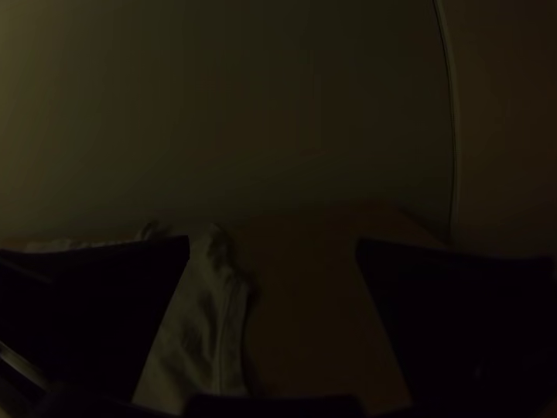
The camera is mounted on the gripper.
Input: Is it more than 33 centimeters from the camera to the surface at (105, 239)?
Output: Yep.
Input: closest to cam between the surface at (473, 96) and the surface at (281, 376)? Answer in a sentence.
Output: The surface at (281, 376) sits closer.
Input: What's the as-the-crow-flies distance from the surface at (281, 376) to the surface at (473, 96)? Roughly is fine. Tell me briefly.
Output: Looks like 75 centimeters.
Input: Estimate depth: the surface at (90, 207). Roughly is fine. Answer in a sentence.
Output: It's 57 centimeters away.
